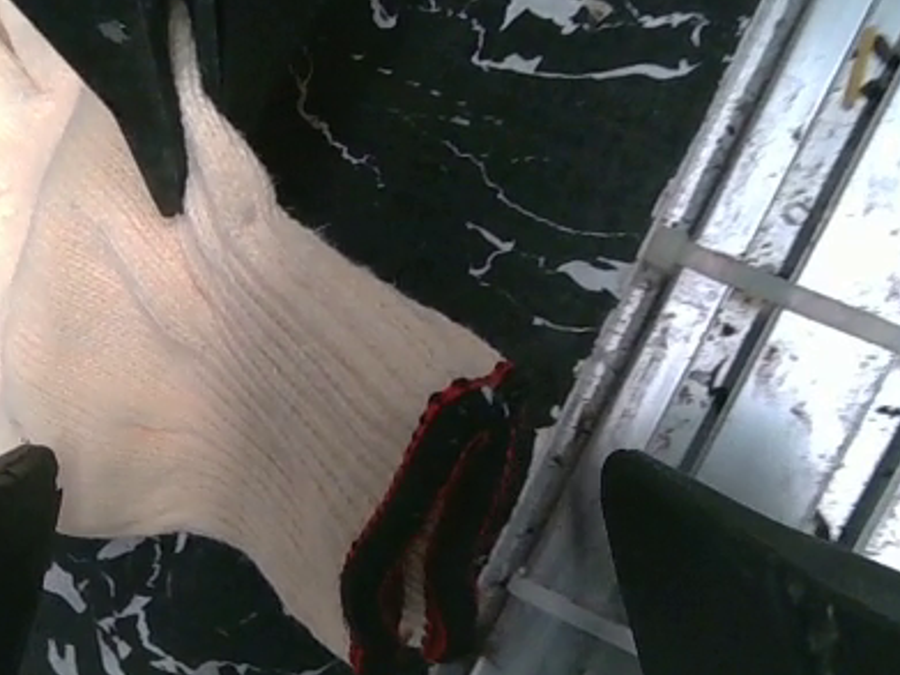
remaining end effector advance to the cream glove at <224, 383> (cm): 0.6
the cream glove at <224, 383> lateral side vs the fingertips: left
